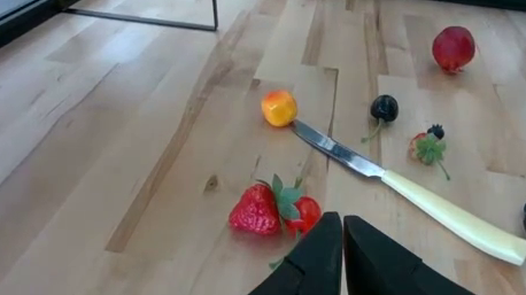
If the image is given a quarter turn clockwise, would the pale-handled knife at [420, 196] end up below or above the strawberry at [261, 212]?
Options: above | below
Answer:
below
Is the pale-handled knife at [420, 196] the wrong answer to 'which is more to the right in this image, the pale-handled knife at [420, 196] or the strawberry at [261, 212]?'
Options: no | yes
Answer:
no
